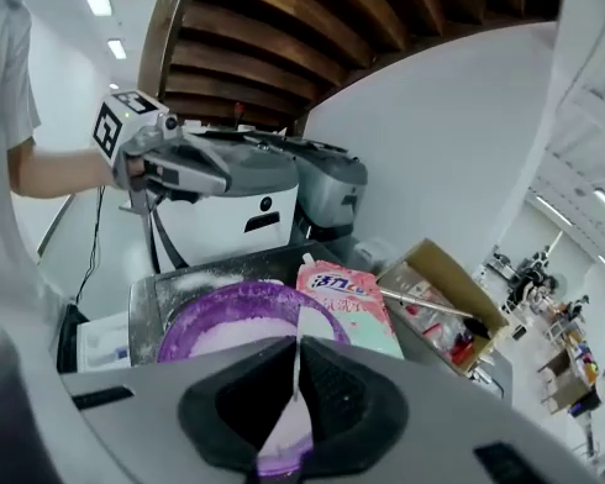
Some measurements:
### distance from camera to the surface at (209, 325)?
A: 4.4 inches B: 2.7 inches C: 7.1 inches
C

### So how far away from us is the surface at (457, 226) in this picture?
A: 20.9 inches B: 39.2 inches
B

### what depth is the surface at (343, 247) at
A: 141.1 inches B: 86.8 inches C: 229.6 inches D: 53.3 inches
D

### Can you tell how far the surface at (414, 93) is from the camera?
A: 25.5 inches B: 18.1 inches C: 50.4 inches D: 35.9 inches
D

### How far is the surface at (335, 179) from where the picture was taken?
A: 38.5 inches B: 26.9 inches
A

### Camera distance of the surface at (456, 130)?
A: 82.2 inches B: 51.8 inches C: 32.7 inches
C

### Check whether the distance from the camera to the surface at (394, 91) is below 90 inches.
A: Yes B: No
A

